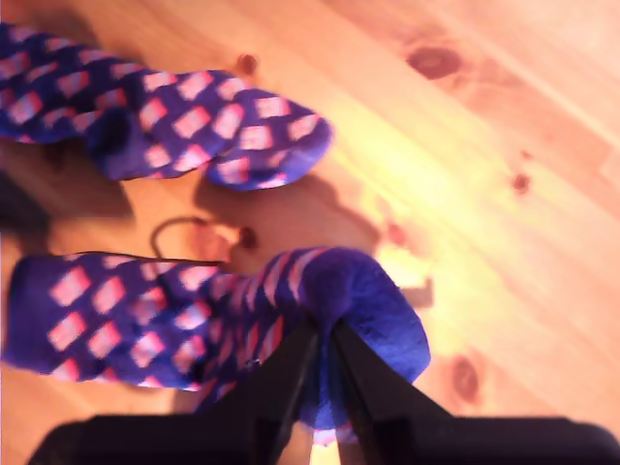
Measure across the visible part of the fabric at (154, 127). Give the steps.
True span ≈ 7.3 cm
Edges: (144, 176), (167, 73)
Span in pixels = sqrt((167 - 144)^2 + (176 - 73)^2) = 106 px
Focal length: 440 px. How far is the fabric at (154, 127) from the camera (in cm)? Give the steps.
Depth = focal length * true span / span in pixels = 440 * 7.3 / 106 = 30.3 cm
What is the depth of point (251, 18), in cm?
33.5
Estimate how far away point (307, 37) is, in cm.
33.5
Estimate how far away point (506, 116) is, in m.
0.33
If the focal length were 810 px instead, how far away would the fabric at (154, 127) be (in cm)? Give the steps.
Depth = focal length * true span / span in pixels = 810 * 7.3 / 106 = 55.8 cm
